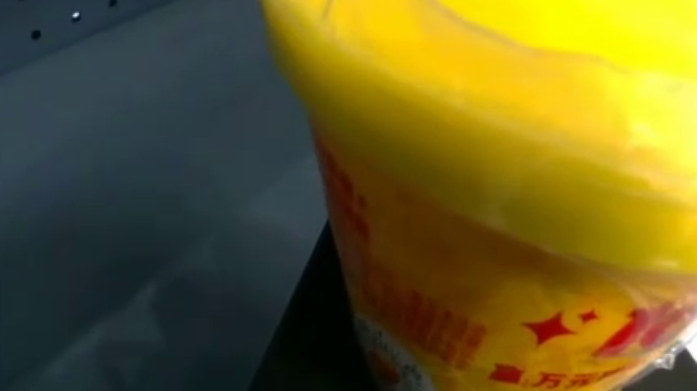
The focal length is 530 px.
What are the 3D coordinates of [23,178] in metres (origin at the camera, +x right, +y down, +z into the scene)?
(-0.147, -0.008, 0.260)

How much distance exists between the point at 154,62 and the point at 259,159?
0.093 m

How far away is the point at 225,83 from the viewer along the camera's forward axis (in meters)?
0.319

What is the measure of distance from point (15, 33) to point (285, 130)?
14.6 cm

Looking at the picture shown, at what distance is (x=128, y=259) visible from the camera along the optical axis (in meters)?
0.242

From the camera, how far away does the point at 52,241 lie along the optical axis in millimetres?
242

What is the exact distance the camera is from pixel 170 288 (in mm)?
237

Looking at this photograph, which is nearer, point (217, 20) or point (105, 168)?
point (105, 168)

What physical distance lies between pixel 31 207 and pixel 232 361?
11.5cm

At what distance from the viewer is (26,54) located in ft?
0.998

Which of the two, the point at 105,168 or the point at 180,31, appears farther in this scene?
the point at 180,31

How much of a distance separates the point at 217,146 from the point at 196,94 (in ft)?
0.133

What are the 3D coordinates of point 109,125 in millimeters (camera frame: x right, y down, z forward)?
(-120, -36, 286)

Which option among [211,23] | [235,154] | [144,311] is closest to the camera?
[144,311]

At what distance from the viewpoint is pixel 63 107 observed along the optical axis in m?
0.289

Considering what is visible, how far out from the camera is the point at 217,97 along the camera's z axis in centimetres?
31.1

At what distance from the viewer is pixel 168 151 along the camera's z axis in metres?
0.282

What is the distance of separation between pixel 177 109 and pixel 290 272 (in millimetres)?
117

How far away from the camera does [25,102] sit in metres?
0.287

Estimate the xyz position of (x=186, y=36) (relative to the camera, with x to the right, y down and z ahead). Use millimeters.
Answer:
(-98, -98, 341)

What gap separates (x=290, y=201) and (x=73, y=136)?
11.1cm

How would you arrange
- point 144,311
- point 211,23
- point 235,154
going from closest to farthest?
point 144,311 → point 235,154 → point 211,23

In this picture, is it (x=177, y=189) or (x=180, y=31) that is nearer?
(x=177, y=189)
